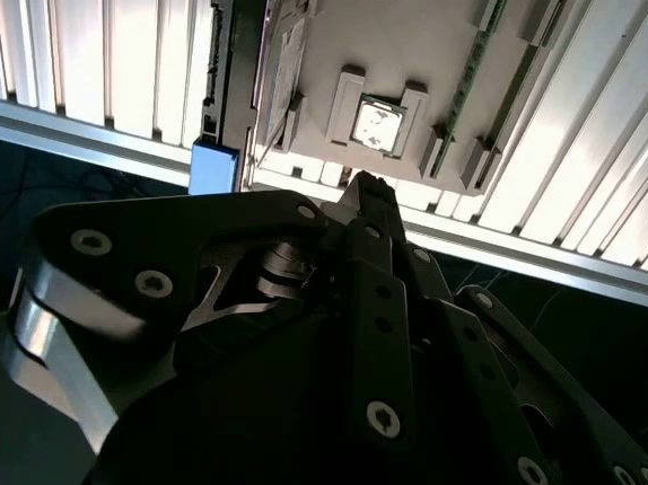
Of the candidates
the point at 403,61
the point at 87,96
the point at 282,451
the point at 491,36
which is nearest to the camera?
the point at 282,451

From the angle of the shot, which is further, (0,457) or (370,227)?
(0,457)

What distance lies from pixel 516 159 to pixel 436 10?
134 millimetres

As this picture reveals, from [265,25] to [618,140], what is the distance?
0.301m

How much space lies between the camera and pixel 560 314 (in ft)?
4.868

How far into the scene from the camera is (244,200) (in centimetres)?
10.8

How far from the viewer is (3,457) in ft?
4.497

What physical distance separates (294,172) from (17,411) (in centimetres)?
157.3

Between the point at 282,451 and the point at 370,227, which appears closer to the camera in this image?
the point at 282,451

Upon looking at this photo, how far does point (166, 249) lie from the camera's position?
84mm

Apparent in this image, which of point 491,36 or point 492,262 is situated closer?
point 491,36

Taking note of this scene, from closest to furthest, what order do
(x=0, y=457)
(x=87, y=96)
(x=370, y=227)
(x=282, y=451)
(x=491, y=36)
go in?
(x=282, y=451)
(x=370, y=227)
(x=491, y=36)
(x=87, y=96)
(x=0, y=457)

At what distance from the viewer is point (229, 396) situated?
6.8 centimetres

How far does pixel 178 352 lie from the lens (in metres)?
0.080

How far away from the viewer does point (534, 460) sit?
0.070 metres

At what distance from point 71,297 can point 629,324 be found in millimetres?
1778

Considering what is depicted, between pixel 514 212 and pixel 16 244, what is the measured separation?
1.624 metres

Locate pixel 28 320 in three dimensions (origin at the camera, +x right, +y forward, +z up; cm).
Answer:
(-5.2, 8.0, -1.4)

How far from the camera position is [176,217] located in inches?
3.67

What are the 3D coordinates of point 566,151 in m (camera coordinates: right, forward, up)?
(0.193, 0.347, 0.072)

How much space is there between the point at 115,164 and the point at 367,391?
0.378m

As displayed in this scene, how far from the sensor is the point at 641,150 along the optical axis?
339 millimetres

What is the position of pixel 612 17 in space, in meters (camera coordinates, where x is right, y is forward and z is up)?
(0.196, 0.292, 0.153)
